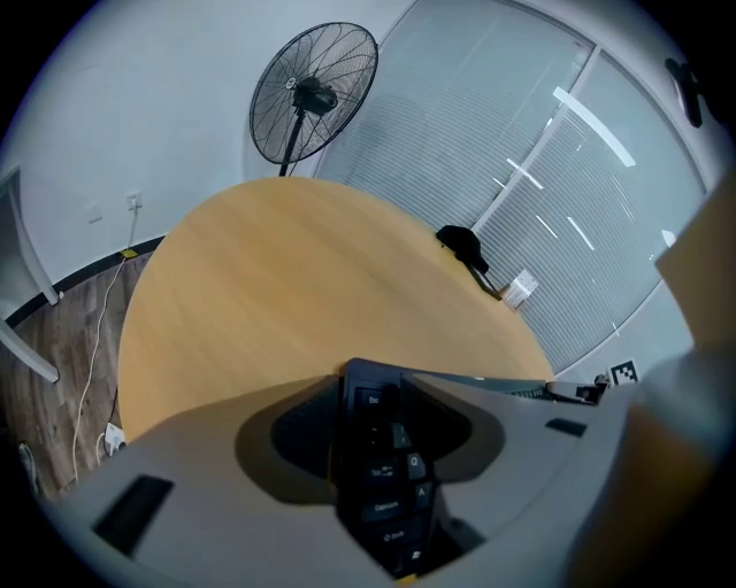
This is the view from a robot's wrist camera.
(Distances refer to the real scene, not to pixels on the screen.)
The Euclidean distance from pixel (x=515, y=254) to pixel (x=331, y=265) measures 91.9 centimetres.
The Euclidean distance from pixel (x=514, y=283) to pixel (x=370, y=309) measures 63.8 centimetres.
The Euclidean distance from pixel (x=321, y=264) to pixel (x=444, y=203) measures 83.5 centimetres.
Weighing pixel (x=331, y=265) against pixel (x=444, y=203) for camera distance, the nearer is pixel (x=331, y=265).
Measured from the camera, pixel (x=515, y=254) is 68.9 centimetres away.
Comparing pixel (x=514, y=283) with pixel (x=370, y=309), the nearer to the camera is pixel (x=370, y=309).
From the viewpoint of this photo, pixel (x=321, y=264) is 19.3 centimetres away.
